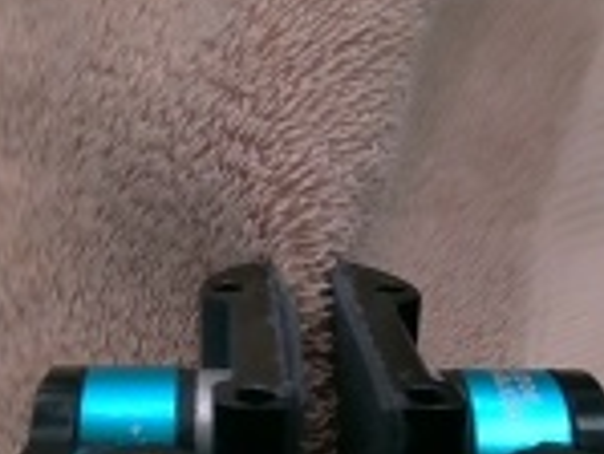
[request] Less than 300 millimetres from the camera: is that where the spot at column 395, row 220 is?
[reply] yes
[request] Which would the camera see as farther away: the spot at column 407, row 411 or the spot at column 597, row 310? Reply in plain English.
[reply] That's the spot at column 597, row 310.
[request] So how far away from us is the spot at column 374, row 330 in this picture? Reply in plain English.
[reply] The spot at column 374, row 330 sits about 92 millimetres away.
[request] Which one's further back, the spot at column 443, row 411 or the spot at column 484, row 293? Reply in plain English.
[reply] My answer is the spot at column 484, row 293.
